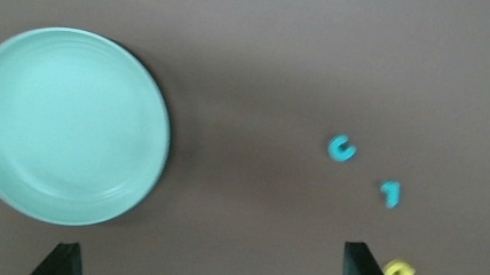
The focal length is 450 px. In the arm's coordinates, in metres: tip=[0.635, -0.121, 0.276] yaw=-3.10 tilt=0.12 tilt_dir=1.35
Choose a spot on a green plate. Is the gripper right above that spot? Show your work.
Green plate: pixel (68, 126)
Going straight down, the gripper lands at: (240, 87)
Gap right in the image: about -0.176 m
Gap up in the image: about -0.038 m
Image right, in the arm's axes = (cos(yaw), sin(yaw)) = (cos(-3.10), sin(-3.10)) = (-0.999, -0.042)
Image up, in the arm's axes = (-sin(yaw), cos(yaw)) = (0.042, -0.999)
Move = gap right * image right + gap up * image up = -0.176 * (-0.999, -0.042) + (-0.038) * (0.042, -0.999) = (0.174, 0.045) m
Target = tip + move = (0.635, -0.121) + (0.174, 0.045) = (0.809, -0.076) m
Distance to move = sqrt(0.174^2 + 0.045^2) = 0.180 m
Lined up (within 0.02 m)? 0.180 >= 0.02, so no
